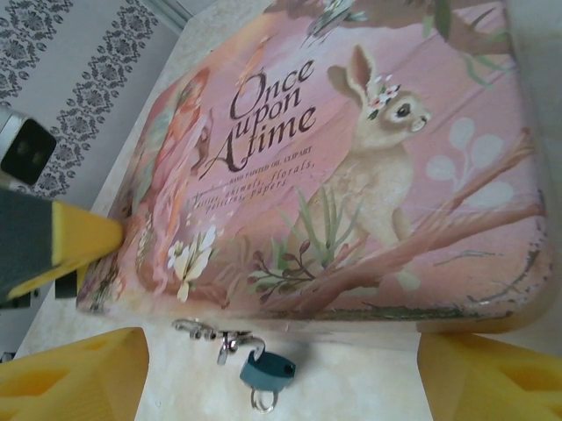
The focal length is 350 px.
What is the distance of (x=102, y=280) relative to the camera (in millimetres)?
202

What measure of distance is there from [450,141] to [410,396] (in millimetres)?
114

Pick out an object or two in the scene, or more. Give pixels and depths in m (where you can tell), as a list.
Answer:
- clasp (211, 333)
- pink tin (351, 193): 0.098 m

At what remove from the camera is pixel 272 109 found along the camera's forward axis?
0.147 meters

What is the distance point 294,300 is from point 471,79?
7.4 cm

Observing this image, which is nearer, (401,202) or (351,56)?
(401,202)

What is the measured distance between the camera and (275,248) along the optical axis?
4.36 inches

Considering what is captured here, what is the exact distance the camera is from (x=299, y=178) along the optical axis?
0.382 ft

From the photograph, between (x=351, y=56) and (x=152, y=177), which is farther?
(x=152, y=177)

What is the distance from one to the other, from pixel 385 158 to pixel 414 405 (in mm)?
110

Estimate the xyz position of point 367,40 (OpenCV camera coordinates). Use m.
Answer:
(0.031, -0.062, 0.122)

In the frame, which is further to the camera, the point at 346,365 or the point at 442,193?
the point at 346,365

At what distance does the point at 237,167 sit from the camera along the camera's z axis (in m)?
0.148

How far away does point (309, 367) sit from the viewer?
0.184 metres

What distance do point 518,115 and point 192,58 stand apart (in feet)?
1.860

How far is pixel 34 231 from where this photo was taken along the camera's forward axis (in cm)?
17.5

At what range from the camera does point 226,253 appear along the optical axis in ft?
0.422

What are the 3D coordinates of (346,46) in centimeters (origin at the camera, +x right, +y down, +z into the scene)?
(2.5, -6.3, 12.9)
